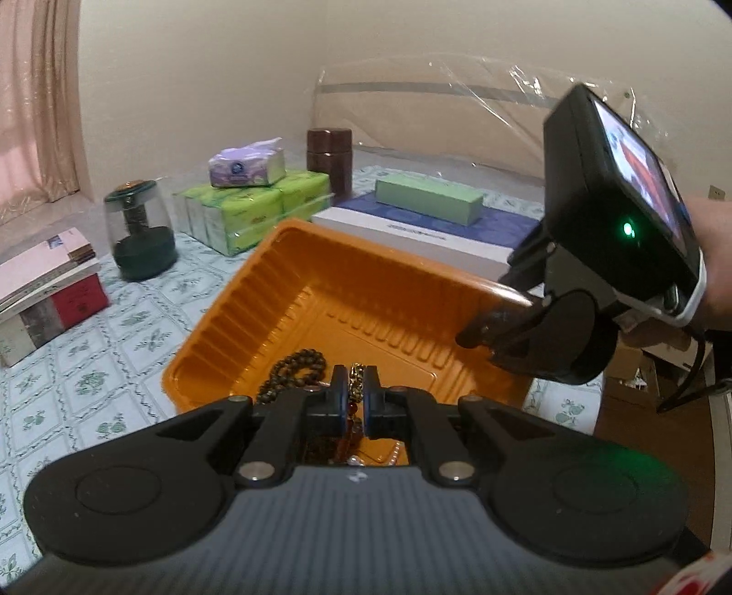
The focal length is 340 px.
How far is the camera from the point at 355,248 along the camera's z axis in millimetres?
279

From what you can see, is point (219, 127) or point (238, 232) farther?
point (219, 127)

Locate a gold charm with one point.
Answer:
(356, 382)

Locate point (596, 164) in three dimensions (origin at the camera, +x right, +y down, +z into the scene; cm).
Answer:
(7.3, -3.8, 8.0)

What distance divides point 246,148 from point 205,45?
976 mm

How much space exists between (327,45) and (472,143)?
39.39 inches

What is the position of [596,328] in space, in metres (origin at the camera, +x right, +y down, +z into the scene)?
(0.102, 0.016, 0.119)

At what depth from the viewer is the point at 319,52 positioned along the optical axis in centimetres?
151.3

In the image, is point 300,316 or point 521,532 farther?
point 300,316

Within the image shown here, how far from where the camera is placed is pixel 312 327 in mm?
325

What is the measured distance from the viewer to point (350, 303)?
32.2cm

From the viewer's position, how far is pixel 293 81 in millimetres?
1496

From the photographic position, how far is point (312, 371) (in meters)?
0.288

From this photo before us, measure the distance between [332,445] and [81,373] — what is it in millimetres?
330

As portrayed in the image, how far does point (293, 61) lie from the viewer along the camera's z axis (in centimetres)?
143.8

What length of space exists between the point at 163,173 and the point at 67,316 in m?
1.014

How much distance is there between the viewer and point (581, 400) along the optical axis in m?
0.272

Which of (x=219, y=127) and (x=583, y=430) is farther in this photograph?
(x=219, y=127)
